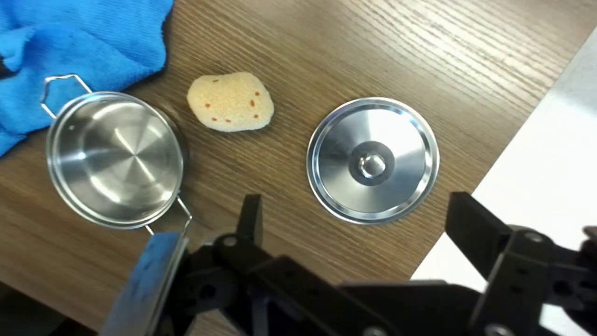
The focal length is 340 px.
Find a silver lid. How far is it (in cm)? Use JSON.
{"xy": [343, 186], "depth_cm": 27.1}
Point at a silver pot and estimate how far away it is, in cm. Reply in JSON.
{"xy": [112, 173], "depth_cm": 26.7}
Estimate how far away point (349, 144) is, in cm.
26.6
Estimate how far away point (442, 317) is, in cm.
8.5
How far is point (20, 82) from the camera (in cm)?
25.5
